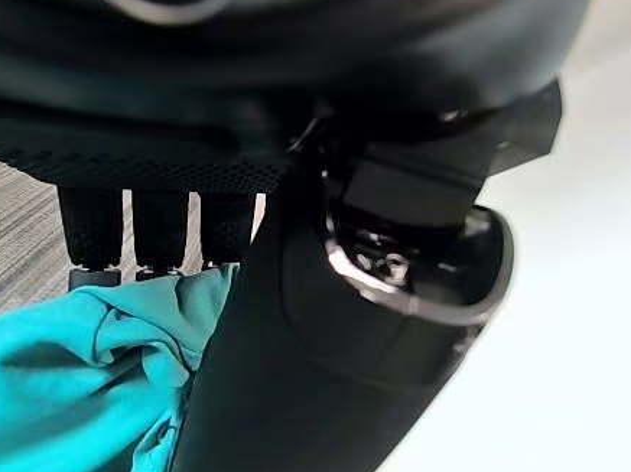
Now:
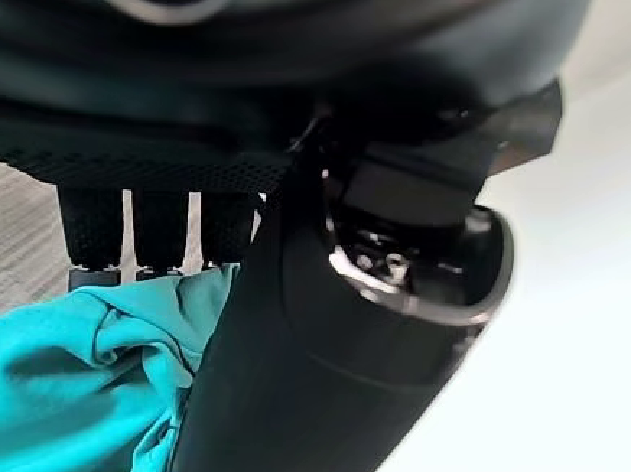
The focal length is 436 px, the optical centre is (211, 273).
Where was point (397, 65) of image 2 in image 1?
on the gripper
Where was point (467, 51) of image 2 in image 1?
on the gripper
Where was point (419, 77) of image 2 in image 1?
on the gripper
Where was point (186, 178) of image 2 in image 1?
on the gripper
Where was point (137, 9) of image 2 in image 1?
on the gripper
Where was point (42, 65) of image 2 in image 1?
on the gripper
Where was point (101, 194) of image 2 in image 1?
on the gripper
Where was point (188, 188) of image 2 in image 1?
on the gripper
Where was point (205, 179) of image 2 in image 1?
on the gripper
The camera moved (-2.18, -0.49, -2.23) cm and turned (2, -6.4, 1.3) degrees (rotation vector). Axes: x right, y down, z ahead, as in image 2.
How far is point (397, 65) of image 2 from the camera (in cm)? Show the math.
Same point in image 1: it moves with the camera, so can't triangulate
Depth by eye: about 5.0 cm
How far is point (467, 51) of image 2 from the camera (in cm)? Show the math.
Same point in image 1: it moves with the camera, so can't triangulate
Depth by eye: about 4.9 cm
